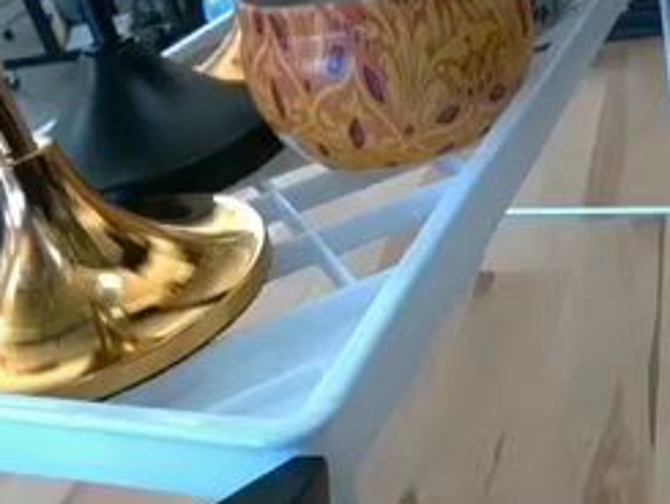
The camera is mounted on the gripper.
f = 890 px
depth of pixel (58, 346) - 14.2 centimeters
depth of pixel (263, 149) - 21.3 centimeters
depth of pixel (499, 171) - 17.1 centimeters
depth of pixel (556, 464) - 30.0 centimeters
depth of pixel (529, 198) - 47.9 centimeters
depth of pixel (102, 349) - 14.1 centimeters
